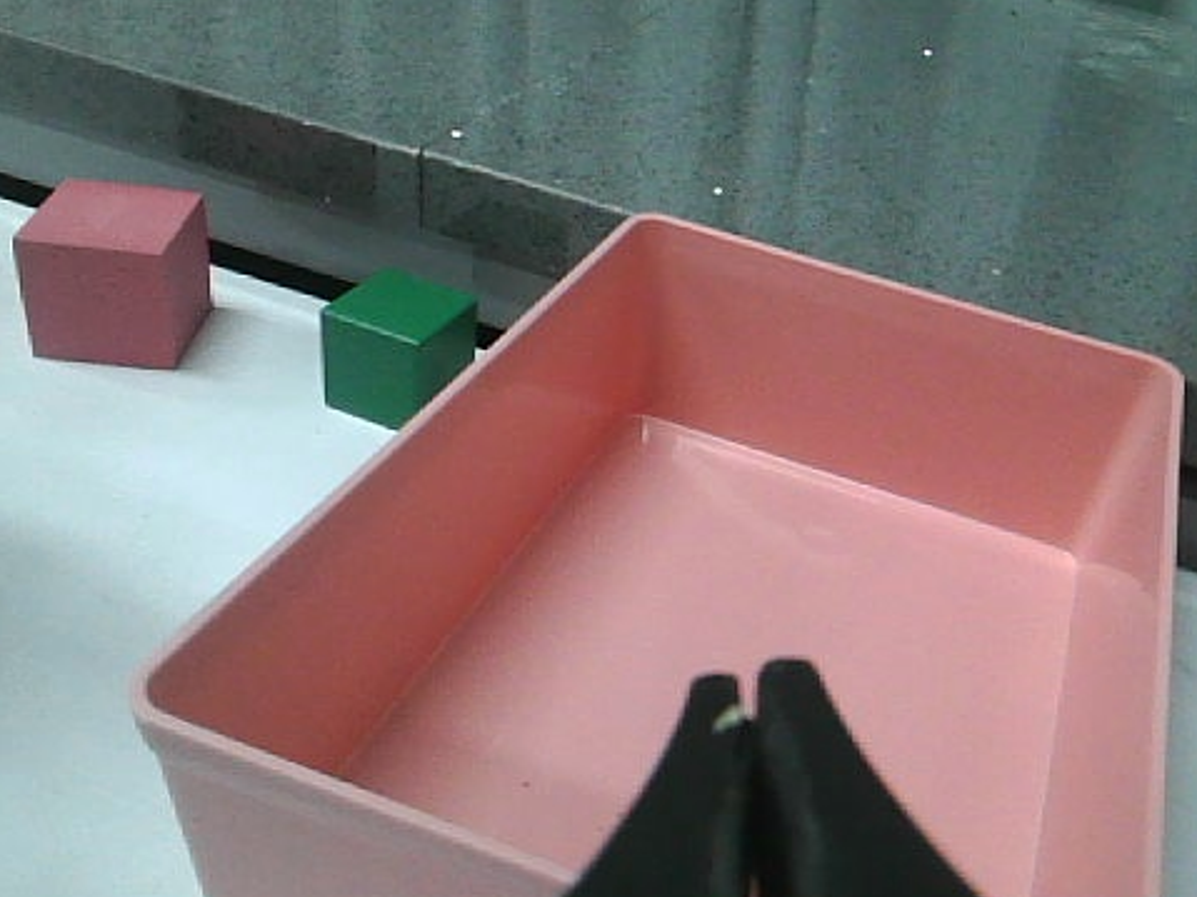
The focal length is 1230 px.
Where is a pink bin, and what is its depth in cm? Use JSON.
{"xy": [738, 453], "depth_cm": 56.6}
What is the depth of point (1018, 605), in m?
0.511
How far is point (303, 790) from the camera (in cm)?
27.2
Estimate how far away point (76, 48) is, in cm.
59.1
